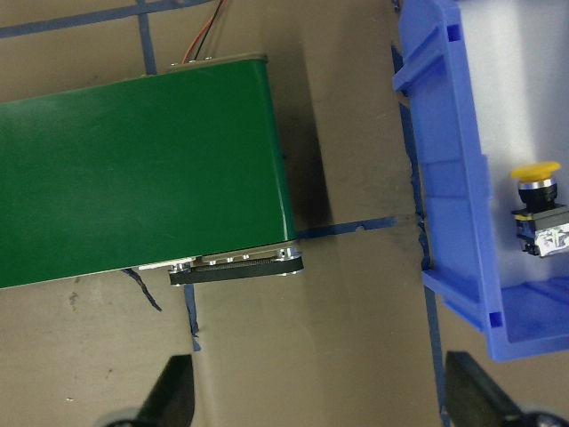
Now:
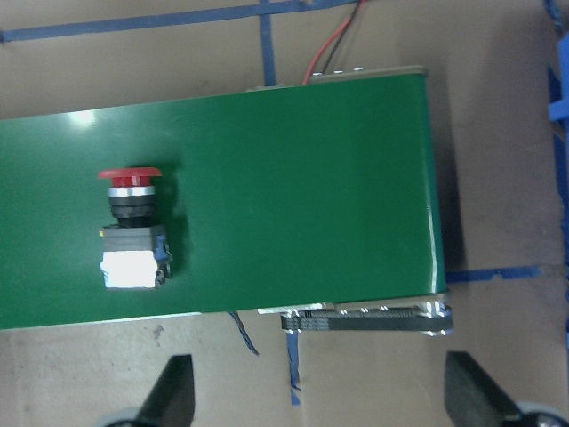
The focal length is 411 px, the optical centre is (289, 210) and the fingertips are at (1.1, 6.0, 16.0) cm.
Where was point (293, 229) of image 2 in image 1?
[165, 195]
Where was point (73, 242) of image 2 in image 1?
out of view
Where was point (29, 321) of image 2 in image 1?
out of view
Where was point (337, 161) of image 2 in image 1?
[197, 135]
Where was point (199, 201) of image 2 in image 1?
[90, 174]
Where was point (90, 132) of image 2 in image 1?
out of view
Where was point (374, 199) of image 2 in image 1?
[230, 166]
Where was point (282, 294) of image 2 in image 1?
[159, 251]
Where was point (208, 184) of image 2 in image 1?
[96, 160]
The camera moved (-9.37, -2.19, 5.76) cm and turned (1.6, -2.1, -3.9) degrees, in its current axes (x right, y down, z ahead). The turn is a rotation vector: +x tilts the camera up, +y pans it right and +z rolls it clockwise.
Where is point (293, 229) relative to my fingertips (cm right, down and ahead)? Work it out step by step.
Match in image 1: (165, 195)
Lens distortion: small
Corrected for the turn = (165, 195) rotated by (-1.6, 2.1, 3.9) degrees = (182, 199)
Parallax in x = 182 - 293 = -111 px
Pixels from centre = 182 - 289 = -107 px
Depth = (focal length * move right - pixels from centre * move ahead) / parallax = (411 * (-9.37) - (-107) * 5.76) / (-111) = (-3851.07 - (-616.32)) / (-111) = -3234.75 / (-111) = 29.1 cm
Right of the camera = (x - centre x) * depth / focal length = (293 - 289) * 29.1 / 411 = 0.3 cm
Down from the camera = (y - centre y) * depth / focal length = (229 - 210) * 29.1 / 411 = 1.3 cm
Offset = (right, down, depth) - fingertips = (0.3, 1.3, 29.1) - (1.1, 6.0, 16.0) = (-0.8, -4.7, 13.1) cm
Between the fingers? no
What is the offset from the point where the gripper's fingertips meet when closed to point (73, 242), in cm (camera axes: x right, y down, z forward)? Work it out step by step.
Match in image 1: out of view, so can't triangulate
Depth by eye ~ 29.5 cm
Right of the camera = (x - centre x) * depth / focal length = (73 - 289) * 29.5 / 411 = -15.5 cm
Down from the camera = (y - centre y) * depth / focal length = (242 - 210) * 29.5 / 411 = 2.3 cm
Offset = (right, down, depth) - fingertips = (-15.5, 2.3, 29.5) - (1.1, 6.0, 16.0) = (-16.6, -3.7, 13.5) cm
Between the fingers? no
